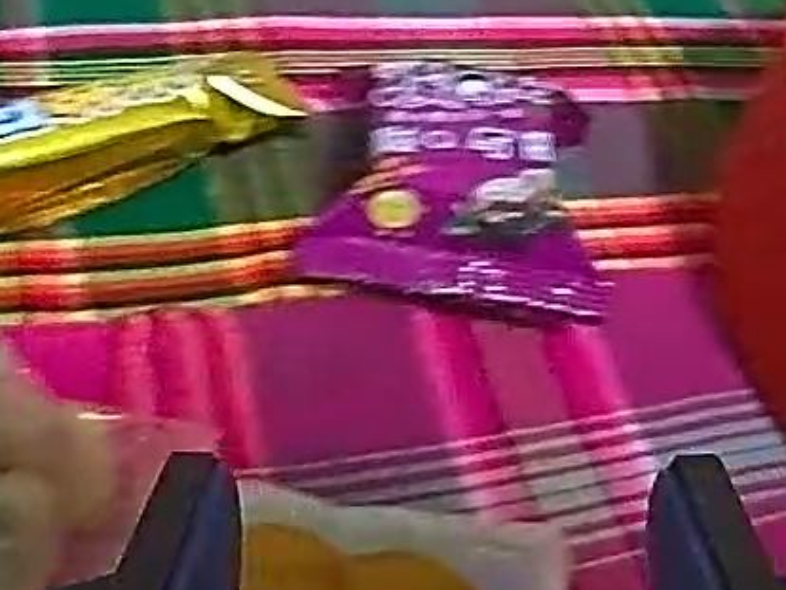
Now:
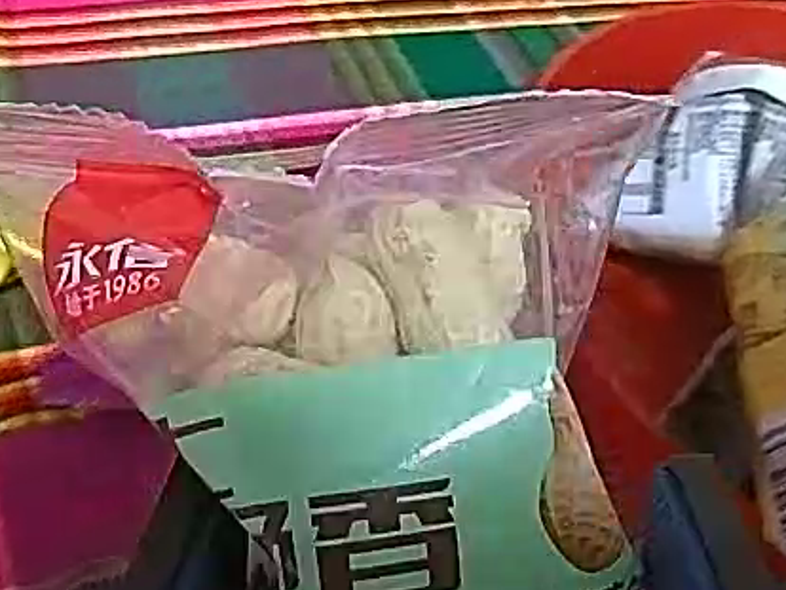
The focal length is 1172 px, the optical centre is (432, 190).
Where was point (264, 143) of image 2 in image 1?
[492, 41]
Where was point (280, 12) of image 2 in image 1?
out of view
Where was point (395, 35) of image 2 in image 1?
out of view
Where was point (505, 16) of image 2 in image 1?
out of view
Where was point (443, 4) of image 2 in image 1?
out of view
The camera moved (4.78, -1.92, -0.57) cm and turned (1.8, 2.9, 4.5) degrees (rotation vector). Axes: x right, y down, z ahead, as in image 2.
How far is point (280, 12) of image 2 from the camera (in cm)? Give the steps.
Match in image 1: out of view, so can't triangulate
Estimated depth ≈ 39.5 cm
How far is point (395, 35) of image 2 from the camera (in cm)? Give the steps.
Match in image 1: out of view, so can't triangulate
Estimated depth ≈ 39.7 cm
